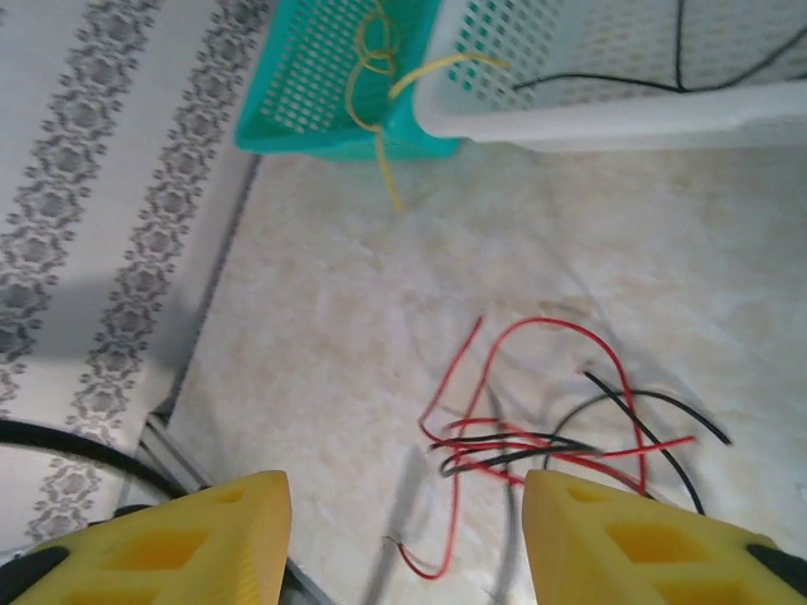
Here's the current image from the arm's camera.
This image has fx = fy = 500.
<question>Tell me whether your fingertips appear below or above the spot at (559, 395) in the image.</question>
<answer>below</answer>
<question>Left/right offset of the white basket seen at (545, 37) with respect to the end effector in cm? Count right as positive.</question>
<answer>11.1</answer>
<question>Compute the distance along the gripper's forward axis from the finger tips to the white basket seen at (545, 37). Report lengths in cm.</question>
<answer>36.6</answer>
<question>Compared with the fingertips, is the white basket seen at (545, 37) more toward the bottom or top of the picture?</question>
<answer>top</answer>
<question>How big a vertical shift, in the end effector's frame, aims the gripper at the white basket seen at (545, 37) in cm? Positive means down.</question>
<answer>-9.6</answer>
